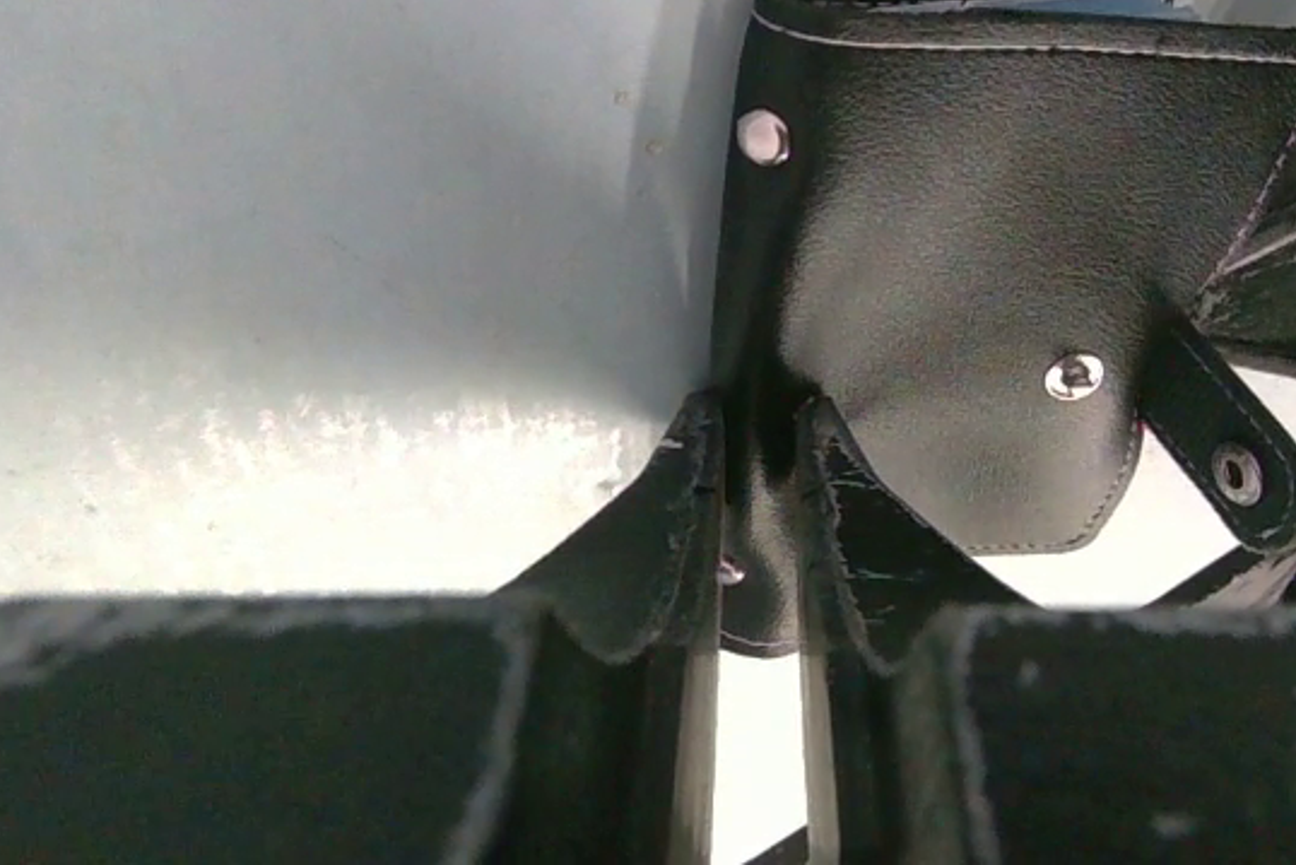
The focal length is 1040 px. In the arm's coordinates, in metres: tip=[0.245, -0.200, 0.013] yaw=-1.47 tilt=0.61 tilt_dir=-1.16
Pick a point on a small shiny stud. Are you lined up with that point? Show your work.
Small shiny stud: at (1080, 369)
Spot straight below the gripper: (767, 420)
Offset right in the image ~ 0.043 m
Offset up in the image ~ 0.001 m
Image right, in the arm's axes = (cos(yaw), sin(yaw)) = (cos(-1.47), sin(-1.47)) = (0.101, -0.995)
Image up, in the arm's axes = (-sin(yaw), cos(yaw)) = (0.995, 0.101)
Move = offset right * image right + offset up * image up = 0.043 * (0.101, -0.995) + 0.001 * (0.995, 0.101) = (0.005, -0.043) m
Goal = tip + move = (0.245, -0.200) + (0.005, -0.043) = (0.250, -0.243) m
Length of the move = sqrt(0.005**2 + (-0.043)**2) = 0.043 m
Lined up (within 0.02 m)? 0.043 >= 0.02, so no
